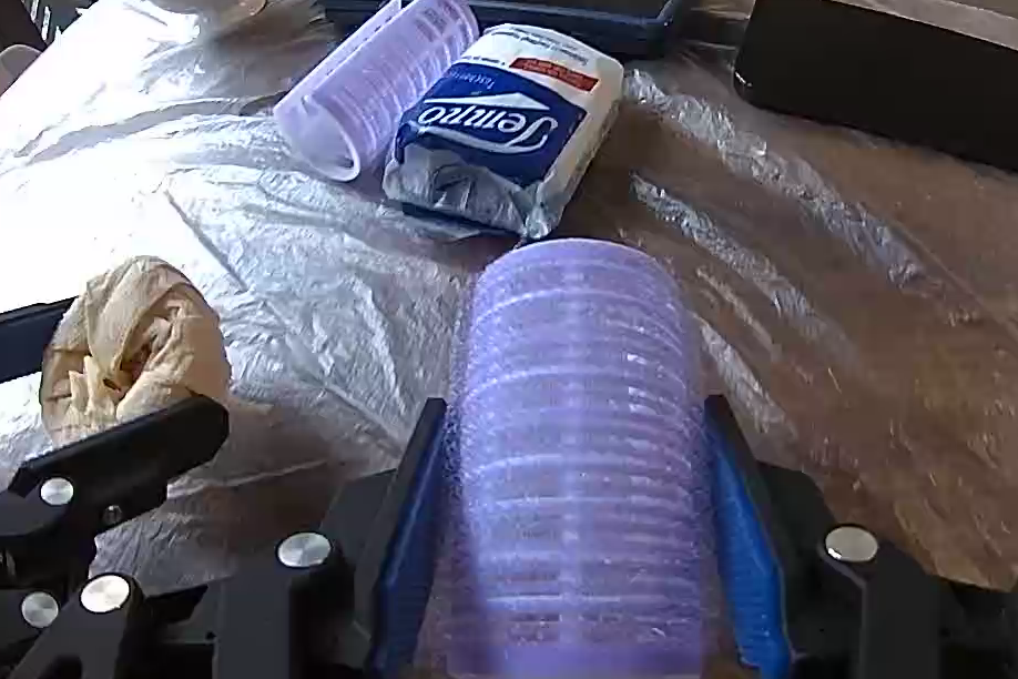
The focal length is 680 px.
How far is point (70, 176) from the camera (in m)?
0.234
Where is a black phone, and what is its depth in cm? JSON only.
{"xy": [861, 68], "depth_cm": 22.2}
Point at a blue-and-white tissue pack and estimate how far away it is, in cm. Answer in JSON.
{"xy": [497, 148], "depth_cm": 18.3}
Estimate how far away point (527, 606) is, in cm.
8.0
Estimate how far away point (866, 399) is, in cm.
15.7
